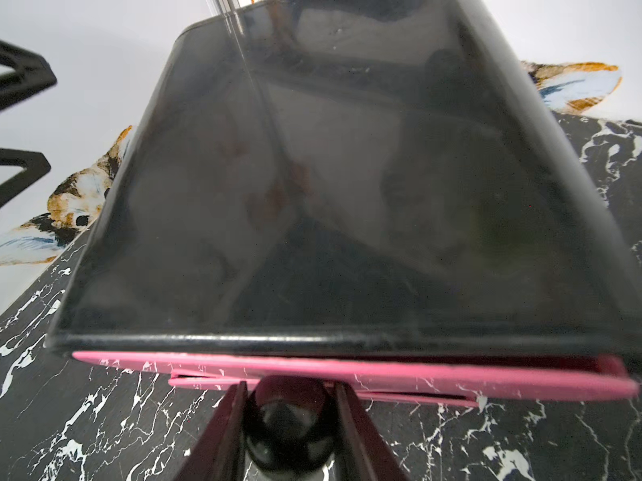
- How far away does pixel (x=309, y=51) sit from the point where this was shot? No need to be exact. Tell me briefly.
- It's about 13 cm away.
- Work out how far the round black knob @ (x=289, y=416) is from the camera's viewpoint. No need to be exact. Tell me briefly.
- Roughly 7 cm.
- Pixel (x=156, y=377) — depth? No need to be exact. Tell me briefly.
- 25 cm, roughly.
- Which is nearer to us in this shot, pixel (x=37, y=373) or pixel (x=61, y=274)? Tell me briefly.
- Pixel (x=37, y=373), I think.
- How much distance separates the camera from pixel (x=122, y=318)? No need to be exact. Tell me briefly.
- I'd estimate 8 cm.
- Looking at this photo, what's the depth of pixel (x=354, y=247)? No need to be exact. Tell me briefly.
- Somewhere near 8 cm.
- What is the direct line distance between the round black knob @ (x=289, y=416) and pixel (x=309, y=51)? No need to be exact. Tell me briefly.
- About 14 cm.
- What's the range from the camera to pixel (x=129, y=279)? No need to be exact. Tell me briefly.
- The depth is 8 cm.
